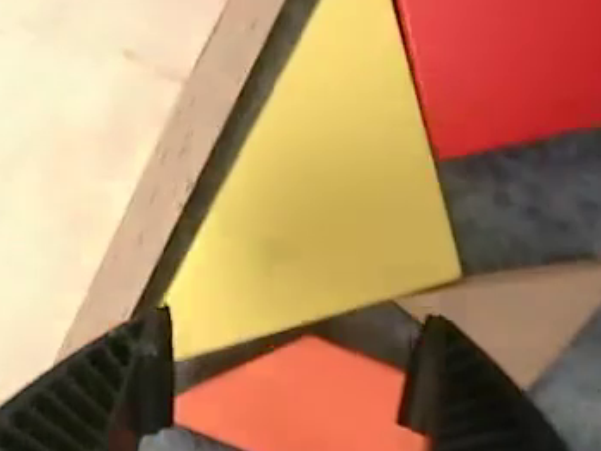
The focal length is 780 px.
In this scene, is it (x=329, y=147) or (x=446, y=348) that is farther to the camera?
(x=329, y=147)

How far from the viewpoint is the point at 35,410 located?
9.7cm

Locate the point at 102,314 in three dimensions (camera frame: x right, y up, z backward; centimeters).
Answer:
(-3.9, -1.8, -15.3)

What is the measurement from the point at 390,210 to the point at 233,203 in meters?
0.031

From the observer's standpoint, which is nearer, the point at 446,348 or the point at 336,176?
the point at 446,348

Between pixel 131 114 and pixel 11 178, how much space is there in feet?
0.090

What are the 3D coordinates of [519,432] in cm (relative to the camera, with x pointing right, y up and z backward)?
(2.7, -2.6, -10.2)

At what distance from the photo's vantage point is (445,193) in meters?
0.164

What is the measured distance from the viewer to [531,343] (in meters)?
0.170

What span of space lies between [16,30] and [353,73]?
0.066 metres

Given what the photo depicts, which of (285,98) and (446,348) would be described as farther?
(285,98)

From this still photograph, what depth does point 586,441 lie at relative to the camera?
179mm

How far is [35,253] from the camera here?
0.154 m

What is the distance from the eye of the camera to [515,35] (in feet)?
0.500

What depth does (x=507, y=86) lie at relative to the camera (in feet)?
0.506

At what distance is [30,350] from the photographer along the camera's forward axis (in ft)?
0.525

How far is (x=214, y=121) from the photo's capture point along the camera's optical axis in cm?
14.7

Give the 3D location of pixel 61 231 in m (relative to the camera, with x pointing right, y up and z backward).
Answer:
(-0.048, -0.001, -0.154)

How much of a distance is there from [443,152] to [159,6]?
2.43 inches

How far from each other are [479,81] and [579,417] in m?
0.077

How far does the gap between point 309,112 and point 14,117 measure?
0.058 m
